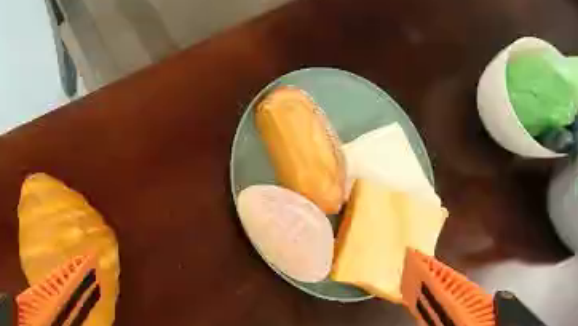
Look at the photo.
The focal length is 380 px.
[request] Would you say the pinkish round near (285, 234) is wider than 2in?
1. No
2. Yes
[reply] 2.
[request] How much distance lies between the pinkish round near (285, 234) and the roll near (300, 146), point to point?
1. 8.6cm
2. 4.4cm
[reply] 1.
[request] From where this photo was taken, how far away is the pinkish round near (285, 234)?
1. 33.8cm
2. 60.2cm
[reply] 1.
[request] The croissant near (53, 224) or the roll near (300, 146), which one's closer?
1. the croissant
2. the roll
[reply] 1.
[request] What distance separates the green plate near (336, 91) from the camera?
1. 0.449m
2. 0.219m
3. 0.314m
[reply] 1.
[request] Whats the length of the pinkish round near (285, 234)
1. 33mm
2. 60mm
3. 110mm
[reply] 3.
